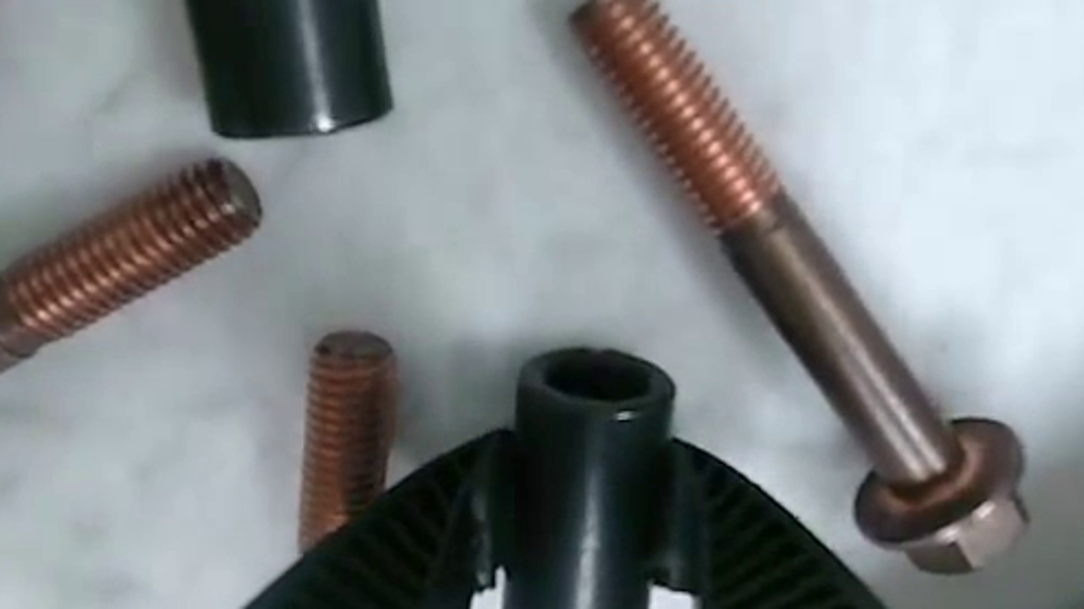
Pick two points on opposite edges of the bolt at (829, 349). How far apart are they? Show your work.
Physical size ≈ 6.8 cm
Edge pixels: (592, 63), (997, 552)
Size in the image = sqrt((997 - 592)^2 + (552 - 63)^2) = 635 px
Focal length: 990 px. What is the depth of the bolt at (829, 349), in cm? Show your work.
Distance = focal length * physical size / size in the image = 990 * 6.8 / 635 = 10.6 cm
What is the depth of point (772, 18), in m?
0.097
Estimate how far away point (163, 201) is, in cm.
9.5
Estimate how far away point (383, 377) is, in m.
0.105
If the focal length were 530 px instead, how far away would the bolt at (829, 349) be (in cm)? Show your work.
Distance = focal length * physical size / size in the image = 530 * 6.8 / 635 = 5.7 cm
